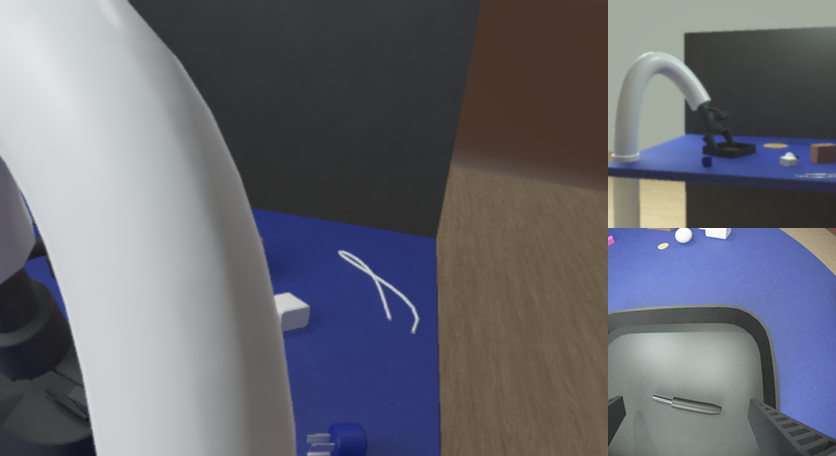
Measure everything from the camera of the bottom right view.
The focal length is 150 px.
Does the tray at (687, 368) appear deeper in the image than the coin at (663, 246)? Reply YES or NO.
NO

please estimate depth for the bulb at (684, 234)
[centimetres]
approx. 19.2 centimetres

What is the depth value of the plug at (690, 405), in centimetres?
approx. 10.4 centimetres

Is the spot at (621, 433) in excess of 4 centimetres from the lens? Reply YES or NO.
YES

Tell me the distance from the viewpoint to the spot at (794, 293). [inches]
approx. 6.9 inches

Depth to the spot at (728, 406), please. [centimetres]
approx. 11.4 centimetres

